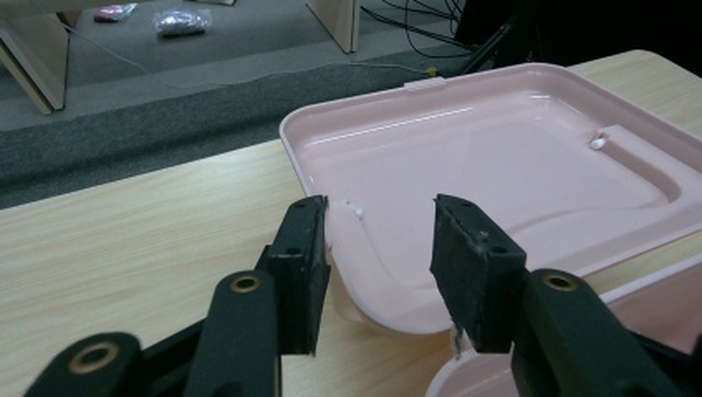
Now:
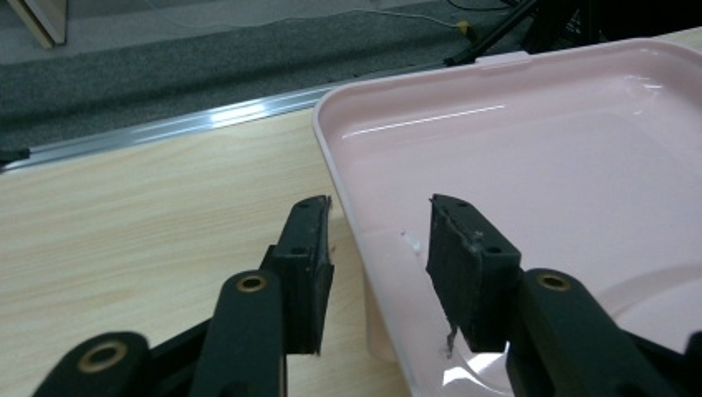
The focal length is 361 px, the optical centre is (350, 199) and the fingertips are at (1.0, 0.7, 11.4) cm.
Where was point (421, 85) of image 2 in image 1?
[364, 104]
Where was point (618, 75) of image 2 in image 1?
[517, 91]
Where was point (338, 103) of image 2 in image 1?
[299, 121]
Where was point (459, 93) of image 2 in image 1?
[395, 108]
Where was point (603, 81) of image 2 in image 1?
[507, 96]
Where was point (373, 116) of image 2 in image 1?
[329, 130]
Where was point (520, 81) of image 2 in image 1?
[443, 99]
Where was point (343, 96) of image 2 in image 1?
[302, 116]
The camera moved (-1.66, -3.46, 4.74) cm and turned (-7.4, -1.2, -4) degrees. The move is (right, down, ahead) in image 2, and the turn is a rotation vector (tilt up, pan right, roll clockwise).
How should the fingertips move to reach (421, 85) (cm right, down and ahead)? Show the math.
In image 1: (364, 104)
Lens distortion: small
With the camera's turn undone = (364, 104) rotated by (7.4, 1.2, 4) degrees = (381, 54)
Disparity in x = 381 - 421 = -40 px
Pixels from centre = 381 - 350 = 31 px
Depth = (focal length * move right - pixels from centre * move ahead) / disparity = (361 * (-1.66) - 31 * 4.74) / (-40) = (-599.26 - 146.94) / (-40) = -746.2 / (-40) = 18.7 cm
Right of the camera = (x - centre x) * depth / focal length = (421 - 350) * 18.7 / 361 = 3.7 cm
Down from the camera = (y - centre y) * depth / focal length = (85 - 199) * 18.7 / 361 = -5.9 cm
Offset = (right, down, depth) - fingertips = (3.7, -5.9, 18.7) - (1.0, 0.7, 11.4) = (2.7, -6.6, 7.3) cm
Would the fingertips close on that exact spot? no
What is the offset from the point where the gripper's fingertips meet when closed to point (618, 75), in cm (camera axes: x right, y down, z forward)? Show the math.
In image 1: (517, 91)
Lens distortion: small
With the camera's turn undone = (517, 91) rotated by (7.4, 1.2, 4) degrees = (544, 50)
Disparity in x = 544 - 618 = -74 px
Pixels from centre = 544 - 350 = 194 px
Depth = (focal length * move right - pixels from centre * move ahead) / disparity = (361 * (-1.66) - 194 * 4.74) / (-74) = (-599.26 - 919.56) / (-74) = -1518.82 / (-74) = 20.5 cm
Right of the camera ~ 15.4 cm
Down from the camera ~ -7.1 cm
Offset = (right, down, depth) - fingertips = (15.4, -7.1, 20.5) - (1.0, 0.7, 11.4) = (14.4, -7.8, 9.1) cm
Would the fingertips close on that exact spot? no
